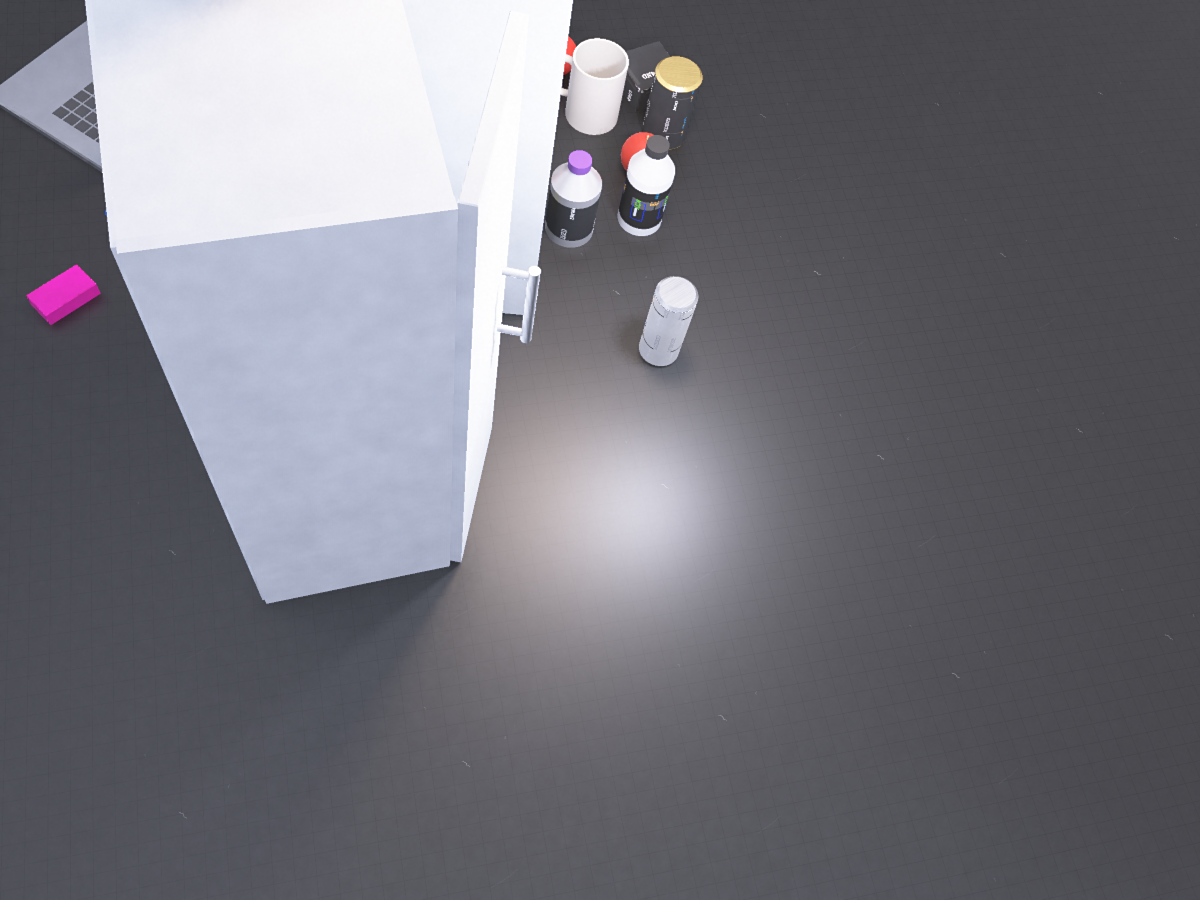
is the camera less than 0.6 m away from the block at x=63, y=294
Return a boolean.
false

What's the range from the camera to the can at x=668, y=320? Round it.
1.3 m from the camera.

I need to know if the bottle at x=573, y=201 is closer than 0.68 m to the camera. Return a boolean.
false

